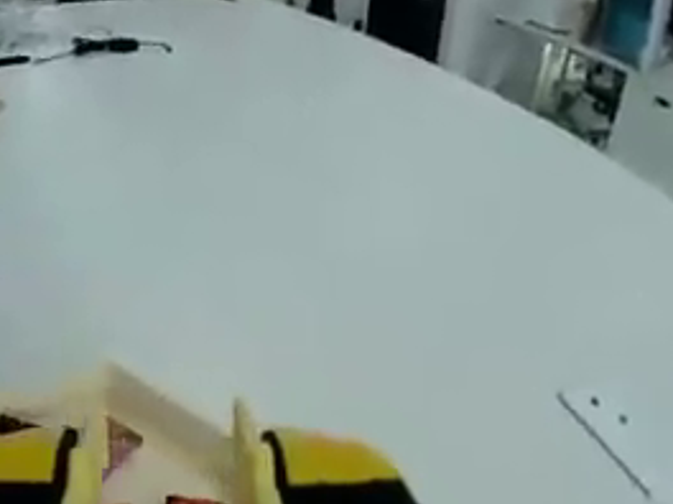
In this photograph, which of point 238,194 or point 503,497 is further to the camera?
point 238,194

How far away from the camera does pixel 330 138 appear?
757mm

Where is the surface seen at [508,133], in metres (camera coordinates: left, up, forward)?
(-0.321, 0.200, 0.925)

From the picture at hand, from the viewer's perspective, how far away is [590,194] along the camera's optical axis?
0.77 metres

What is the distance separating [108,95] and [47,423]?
0.63 metres

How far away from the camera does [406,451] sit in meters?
0.36

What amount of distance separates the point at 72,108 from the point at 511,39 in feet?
9.06

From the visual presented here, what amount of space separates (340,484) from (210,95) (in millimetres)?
824

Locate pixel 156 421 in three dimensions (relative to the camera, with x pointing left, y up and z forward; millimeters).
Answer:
(106, -108, 310)

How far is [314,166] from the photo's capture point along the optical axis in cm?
68.0

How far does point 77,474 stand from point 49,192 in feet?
1.73

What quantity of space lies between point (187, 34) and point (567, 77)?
112.35 inches

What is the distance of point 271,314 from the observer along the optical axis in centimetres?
44.3

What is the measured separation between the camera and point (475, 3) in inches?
101.68

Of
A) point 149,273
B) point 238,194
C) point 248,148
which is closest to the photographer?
point 149,273

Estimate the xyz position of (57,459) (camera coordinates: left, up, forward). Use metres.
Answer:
(0.047, -0.039, 0.081)

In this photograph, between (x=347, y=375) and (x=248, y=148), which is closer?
(x=347, y=375)

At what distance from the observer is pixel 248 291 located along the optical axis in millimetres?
461

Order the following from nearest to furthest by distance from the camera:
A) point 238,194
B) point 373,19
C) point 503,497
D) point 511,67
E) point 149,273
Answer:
point 503,497 < point 149,273 < point 238,194 < point 373,19 < point 511,67

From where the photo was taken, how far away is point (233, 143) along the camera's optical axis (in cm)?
69.1

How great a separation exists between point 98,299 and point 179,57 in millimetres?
738

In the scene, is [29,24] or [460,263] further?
[29,24]

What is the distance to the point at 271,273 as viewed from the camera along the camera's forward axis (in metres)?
0.49
